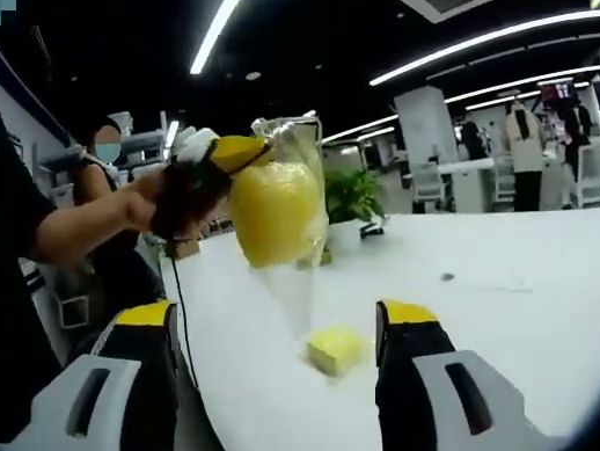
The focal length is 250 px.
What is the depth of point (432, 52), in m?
2.70
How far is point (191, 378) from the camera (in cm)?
35.5
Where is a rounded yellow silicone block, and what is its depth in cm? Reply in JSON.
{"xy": [334, 347], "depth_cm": 33.9}
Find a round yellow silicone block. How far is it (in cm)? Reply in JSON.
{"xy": [275, 196], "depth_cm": 15.4}
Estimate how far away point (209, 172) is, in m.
0.21
